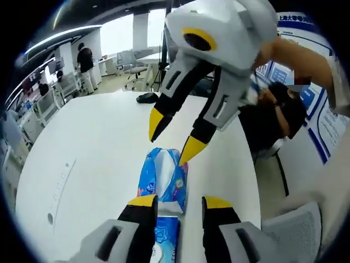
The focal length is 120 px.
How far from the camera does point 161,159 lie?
0.232 meters

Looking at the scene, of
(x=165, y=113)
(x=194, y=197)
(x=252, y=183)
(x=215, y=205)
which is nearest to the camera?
(x=215, y=205)

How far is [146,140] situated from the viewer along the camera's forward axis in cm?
33.7

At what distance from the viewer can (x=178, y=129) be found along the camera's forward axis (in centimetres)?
37.4

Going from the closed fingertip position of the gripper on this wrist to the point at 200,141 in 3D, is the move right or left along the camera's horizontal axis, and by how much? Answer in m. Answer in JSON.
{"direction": "right", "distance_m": 0.025}

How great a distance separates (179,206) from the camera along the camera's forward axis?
198 mm

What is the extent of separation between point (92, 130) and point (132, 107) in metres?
0.195

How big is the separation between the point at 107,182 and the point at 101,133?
194 millimetres

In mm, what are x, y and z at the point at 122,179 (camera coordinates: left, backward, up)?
(143, -249, -90)

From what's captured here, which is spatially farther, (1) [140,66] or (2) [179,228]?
(1) [140,66]

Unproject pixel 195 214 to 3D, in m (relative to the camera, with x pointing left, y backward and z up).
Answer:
(-0.034, -0.212, -0.153)

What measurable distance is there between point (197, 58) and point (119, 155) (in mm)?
300

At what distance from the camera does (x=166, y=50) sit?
1.698ft

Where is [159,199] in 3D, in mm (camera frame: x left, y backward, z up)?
(37, -186, -101)

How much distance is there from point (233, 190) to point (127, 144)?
12.62 inches

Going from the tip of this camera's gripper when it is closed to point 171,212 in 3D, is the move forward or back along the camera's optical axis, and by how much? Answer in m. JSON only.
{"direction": "forward", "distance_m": 0.085}

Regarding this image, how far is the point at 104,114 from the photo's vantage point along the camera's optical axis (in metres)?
0.412

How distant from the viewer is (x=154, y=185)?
198 millimetres

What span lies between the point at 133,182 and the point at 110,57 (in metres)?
4.596

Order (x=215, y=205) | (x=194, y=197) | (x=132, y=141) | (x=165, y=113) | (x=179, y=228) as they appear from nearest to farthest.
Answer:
(x=215, y=205), (x=165, y=113), (x=179, y=228), (x=194, y=197), (x=132, y=141)

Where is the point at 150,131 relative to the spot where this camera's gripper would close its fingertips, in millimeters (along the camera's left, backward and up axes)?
(38, -26, 66)

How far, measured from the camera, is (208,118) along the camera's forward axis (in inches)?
4.46

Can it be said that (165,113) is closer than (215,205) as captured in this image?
No

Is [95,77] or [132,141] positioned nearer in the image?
[132,141]

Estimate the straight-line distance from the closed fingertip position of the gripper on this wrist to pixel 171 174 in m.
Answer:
0.088

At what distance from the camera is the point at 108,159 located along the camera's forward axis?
0.919 ft

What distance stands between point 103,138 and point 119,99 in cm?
26.3
